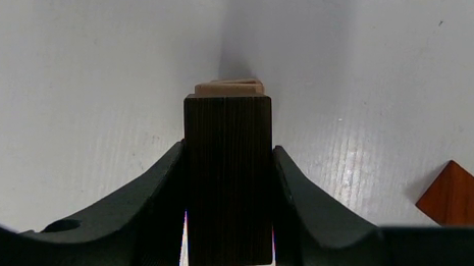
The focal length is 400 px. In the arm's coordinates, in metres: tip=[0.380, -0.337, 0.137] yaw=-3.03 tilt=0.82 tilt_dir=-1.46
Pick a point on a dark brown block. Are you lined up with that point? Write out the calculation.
Dark brown block: pixel (227, 179)
Spot straight below the gripper: (230, 152)
Error right in the picture ≈ -0.001 m
Error up in the picture ≈ -0.006 m
Picture right, in the arm's axes = (cos(yaw), sin(yaw)) = (cos(-3.03), sin(-3.03)) = (-0.994, -0.111)
Picture up, in the arm's axes = (-sin(yaw), cos(yaw)) = (0.111, -0.994)
Move = error right × picture right + error up × picture up = -0.001 × (-0.994, -0.111) + (-0.006) × (0.111, -0.994) = (0.000, 0.006) m
Goal = tip + move = (0.380, -0.337) + (0.000, 0.006) = (0.380, -0.331) m
Distance to move = √(0.000² + 0.006²) = 0.006 m
Lined up (within 0.02 m)? 0.006 < 0.02, so yes
